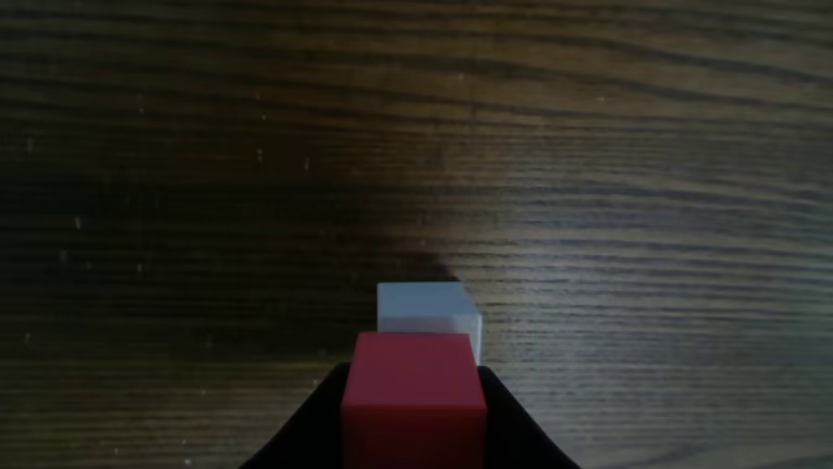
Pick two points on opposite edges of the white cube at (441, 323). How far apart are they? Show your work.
Real span ≈ 2.7 cm
Opposite edges: (378, 323), (482, 323)
Span in pixels = 482 − 378 = 104 px
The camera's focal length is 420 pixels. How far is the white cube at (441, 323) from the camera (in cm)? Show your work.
Distance from the camera = focal length × real span ÷ span in pixels = 420 × 2.7 ÷ 104 = 10.9 cm
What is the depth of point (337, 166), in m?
0.121
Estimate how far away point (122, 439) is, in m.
0.131
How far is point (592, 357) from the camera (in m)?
0.139
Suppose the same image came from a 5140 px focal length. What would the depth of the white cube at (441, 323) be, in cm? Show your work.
Distance from the camera = focal length × real span ÷ span in pixels = 5140 × 2.7 ÷ 104 = 133.4 cm
